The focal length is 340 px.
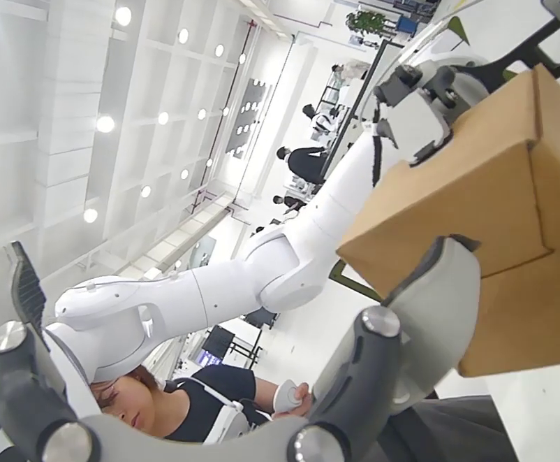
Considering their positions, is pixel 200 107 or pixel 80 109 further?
pixel 200 107

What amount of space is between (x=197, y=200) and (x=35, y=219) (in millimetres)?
3499

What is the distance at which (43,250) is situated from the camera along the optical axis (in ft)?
14.278

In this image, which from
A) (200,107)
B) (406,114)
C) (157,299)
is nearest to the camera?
(406,114)

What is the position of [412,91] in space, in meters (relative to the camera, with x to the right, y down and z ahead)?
(0.074, -0.079, 0.199)

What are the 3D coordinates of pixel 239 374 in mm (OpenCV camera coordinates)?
(-107, 384, 884)

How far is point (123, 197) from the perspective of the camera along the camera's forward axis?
211.83 inches

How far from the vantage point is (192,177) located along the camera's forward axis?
688.6 centimetres

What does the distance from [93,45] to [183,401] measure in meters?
4.763

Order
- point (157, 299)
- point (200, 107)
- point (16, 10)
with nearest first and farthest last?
point (157, 299) → point (16, 10) → point (200, 107)

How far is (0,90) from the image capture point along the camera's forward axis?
3.159 m

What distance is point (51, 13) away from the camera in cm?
338.9

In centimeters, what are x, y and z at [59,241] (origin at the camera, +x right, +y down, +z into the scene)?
(-337.0, 17.3, 452.8)

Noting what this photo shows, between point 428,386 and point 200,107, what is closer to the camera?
point 428,386

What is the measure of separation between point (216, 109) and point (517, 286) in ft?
23.381

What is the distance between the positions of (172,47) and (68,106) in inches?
79.81

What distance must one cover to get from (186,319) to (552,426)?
0.430 metres

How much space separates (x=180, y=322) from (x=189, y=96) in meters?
6.187

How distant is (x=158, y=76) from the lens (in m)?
4.995

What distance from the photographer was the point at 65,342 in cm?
35.4

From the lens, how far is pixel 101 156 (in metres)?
4.701

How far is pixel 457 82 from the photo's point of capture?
8.19 inches

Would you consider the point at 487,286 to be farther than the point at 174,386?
No
